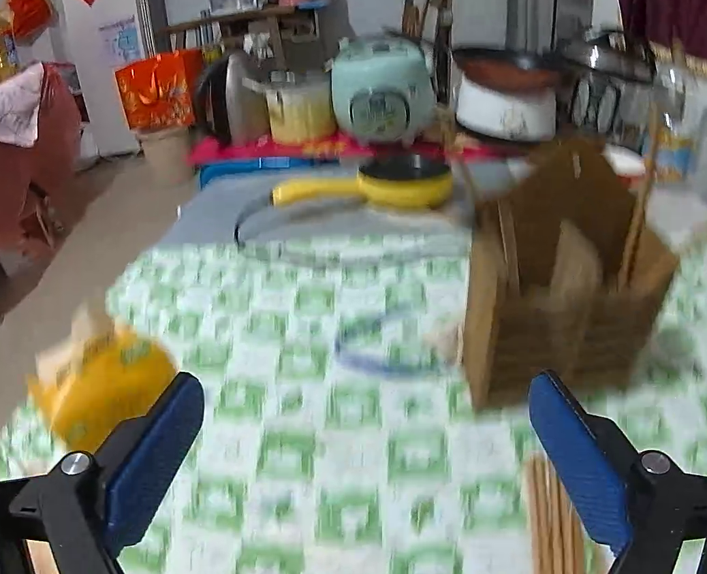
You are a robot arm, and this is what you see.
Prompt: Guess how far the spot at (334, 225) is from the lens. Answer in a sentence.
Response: The camera is 0.579 meters from the spot at (334, 225).

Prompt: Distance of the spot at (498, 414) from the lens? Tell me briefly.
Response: Depth: 0.302 meters.

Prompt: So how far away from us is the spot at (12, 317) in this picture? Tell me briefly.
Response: Roughly 1.174 meters from the viewpoint.

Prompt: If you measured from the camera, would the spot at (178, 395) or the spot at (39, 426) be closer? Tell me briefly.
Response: Going with the spot at (178, 395).

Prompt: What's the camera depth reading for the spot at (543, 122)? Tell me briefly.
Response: 0.745 meters, roughly.

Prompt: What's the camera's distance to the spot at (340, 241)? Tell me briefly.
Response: Somewhere near 0.537 meters.

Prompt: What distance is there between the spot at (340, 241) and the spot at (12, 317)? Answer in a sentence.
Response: The distance is about 1.416 meters.

